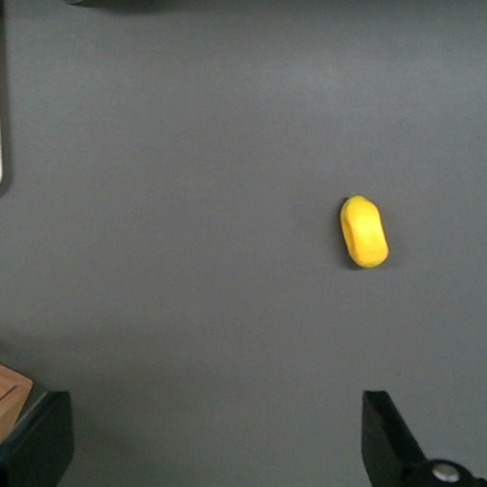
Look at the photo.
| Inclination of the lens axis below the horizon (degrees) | 82 |
